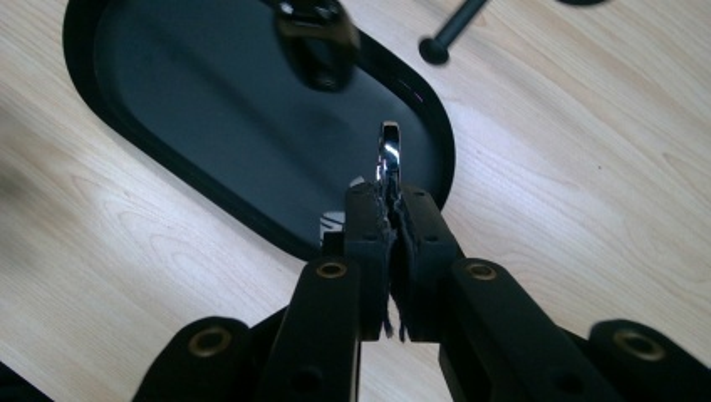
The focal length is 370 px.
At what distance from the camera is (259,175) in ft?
0.905

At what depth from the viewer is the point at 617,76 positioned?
287 mm

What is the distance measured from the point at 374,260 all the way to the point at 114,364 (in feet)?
0.934

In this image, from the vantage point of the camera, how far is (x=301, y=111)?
277 millimetres

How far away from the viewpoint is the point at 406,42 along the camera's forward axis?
0.285 m

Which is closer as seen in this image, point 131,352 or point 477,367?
point 477,367

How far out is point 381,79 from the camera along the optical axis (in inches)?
10.96

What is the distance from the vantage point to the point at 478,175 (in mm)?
280

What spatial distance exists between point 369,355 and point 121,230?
210mm

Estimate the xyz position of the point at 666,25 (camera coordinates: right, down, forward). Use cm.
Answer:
(24.8, -14.0, 28.9)

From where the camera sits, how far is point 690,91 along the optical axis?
11.32 inches

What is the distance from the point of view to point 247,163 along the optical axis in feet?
0.905

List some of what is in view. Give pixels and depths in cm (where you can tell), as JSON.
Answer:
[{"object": "black oval metal tray", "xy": [108, 108], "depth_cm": 27.3}, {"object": "small shiny metal ring-shaped utensil", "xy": [389, 151]}]

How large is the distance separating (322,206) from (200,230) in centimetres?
9.4

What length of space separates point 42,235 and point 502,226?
1.143ft

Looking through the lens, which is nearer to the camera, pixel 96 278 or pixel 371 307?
pixel 371 307

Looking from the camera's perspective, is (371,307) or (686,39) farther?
(686,39)

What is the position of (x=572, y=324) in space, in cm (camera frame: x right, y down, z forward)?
(16.6, 9.4, 27.7)
